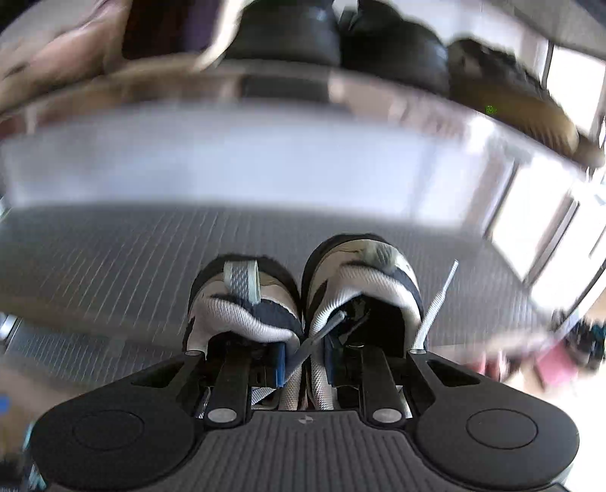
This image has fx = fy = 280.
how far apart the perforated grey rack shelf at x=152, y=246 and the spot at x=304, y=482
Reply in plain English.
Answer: The segment joining the perforated grey rack shelf at x=152, y=246 and the spot at x=304, y=482 has a length of 44cm.
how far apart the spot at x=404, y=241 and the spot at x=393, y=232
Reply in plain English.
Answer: The segment joining the spot at x=404, y=241 and the spot at x=393, y=232 has a length of 3cm.
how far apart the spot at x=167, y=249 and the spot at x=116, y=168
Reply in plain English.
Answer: The segment joining the spot at x=167, y=249 and the spot at x=116, y=168 has a length of 25cm.
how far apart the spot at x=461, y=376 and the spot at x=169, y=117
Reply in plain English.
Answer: The segment joining the spot at x=461, y=376 and the spot at x=169, y=117 has a length of 53cm.
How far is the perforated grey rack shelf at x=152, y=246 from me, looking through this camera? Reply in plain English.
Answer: The perforated grey rack shelf at x=152, y=246 appears at a camera distance of 39cm.
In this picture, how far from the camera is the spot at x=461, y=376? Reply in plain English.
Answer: The spot at x=461, y=376 sits 7cm from the camera.
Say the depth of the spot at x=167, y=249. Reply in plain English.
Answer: The distance from the camera to the spot at x=167, y=249 is 39cm.
